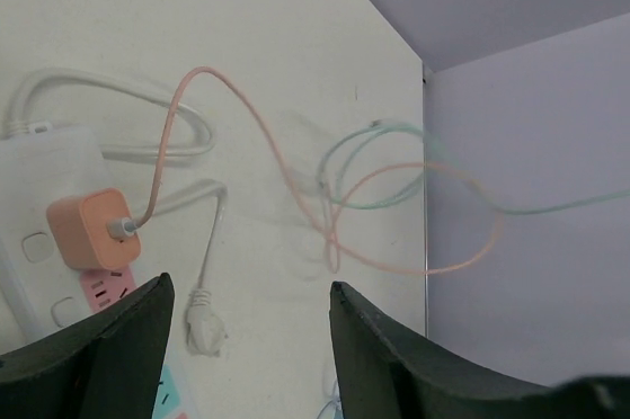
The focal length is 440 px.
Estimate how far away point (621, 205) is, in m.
0.66
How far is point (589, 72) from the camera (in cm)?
70.3
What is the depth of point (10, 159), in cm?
23.9
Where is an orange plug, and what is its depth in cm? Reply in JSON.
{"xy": [80, 219], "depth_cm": 22.6}
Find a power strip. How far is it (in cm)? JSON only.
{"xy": [7, 181], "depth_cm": 23.8}
